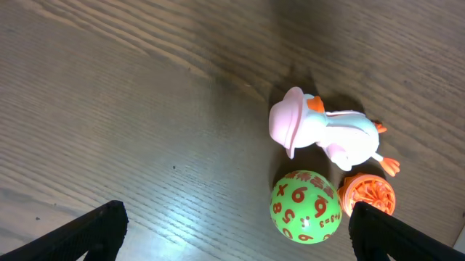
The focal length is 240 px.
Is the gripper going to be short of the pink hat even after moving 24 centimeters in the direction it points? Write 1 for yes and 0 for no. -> 0
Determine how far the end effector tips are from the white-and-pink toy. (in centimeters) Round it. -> 16 centimeters.
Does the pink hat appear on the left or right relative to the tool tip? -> I'd say right.
